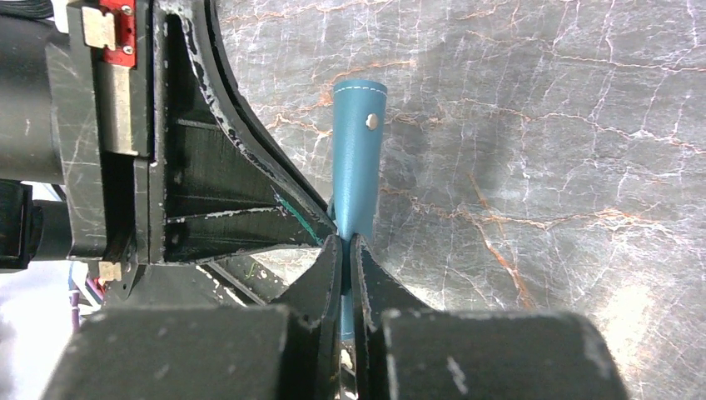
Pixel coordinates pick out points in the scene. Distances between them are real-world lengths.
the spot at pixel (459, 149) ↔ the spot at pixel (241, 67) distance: 0.214 m
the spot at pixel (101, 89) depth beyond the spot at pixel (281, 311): 0.069 m
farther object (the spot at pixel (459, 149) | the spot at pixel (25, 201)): the spot at pixel (25, 201)
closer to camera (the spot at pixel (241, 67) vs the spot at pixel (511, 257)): the spot at pixel (511, 257)
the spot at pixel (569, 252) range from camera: 0.174 m
